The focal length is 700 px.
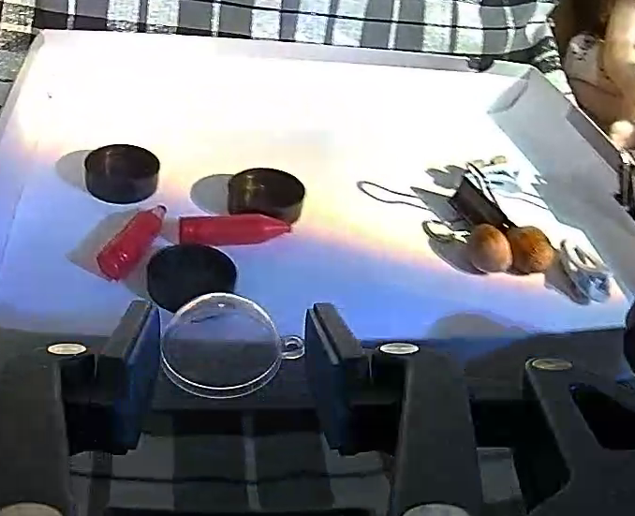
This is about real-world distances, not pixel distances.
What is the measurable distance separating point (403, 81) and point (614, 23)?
0.178 meters

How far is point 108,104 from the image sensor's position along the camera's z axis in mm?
340

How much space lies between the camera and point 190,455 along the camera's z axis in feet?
0.666

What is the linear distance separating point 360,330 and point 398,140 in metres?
0.147

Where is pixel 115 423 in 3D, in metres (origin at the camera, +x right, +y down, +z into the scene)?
(-0.028, 0.025, 0.096)

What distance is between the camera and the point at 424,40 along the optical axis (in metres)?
0.430

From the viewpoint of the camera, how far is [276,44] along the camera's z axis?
377 millimetres

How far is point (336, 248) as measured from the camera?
293 mm

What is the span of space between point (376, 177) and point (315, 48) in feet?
0.315

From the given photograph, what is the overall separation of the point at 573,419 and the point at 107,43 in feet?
1.090

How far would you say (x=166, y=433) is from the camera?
20.7cm

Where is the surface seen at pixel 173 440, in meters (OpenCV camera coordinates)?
(-0.042, 0.056, 0.206)

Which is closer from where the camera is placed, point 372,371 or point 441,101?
point 372,371

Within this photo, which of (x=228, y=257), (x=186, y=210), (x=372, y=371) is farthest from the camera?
(x=186, y=210)

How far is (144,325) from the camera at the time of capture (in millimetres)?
122

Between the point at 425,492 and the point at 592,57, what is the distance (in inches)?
18.00

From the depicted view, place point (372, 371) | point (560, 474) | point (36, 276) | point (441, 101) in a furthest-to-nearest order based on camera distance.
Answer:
point (441, 101)
point (36, 276)
point (372, 371)
point (560, 474)

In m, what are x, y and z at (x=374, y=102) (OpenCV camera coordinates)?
(0.033, -0.088, 0.392)

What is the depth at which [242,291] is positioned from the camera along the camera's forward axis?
262 millimetres

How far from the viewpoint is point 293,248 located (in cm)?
28.7

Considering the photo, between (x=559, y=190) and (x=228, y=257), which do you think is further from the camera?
(x=559, y=190)

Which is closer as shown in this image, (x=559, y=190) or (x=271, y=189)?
(x=271, y=189)

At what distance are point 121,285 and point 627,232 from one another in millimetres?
239
